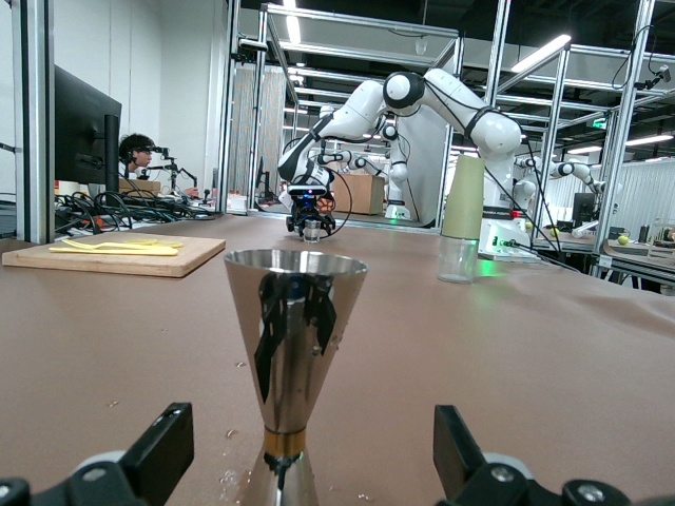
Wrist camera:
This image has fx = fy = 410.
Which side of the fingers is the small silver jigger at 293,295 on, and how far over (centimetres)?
left 0.5cm
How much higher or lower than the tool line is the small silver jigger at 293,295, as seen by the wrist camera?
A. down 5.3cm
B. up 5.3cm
B.
